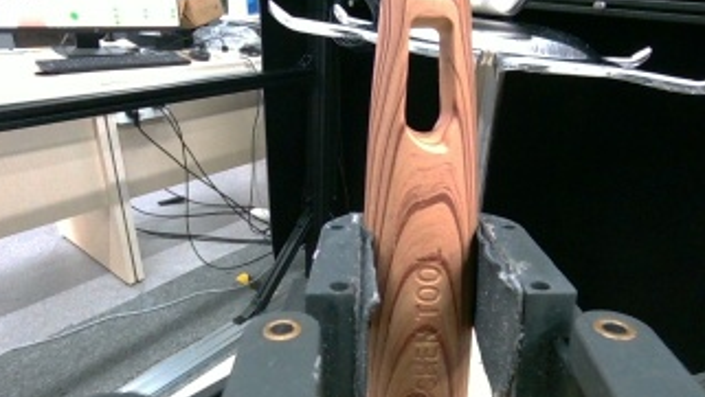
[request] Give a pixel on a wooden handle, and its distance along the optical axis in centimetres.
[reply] (420,229), 9.5 centimetres
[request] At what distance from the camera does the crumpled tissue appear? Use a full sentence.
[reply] No crumpled tissue in view, so I can't say.
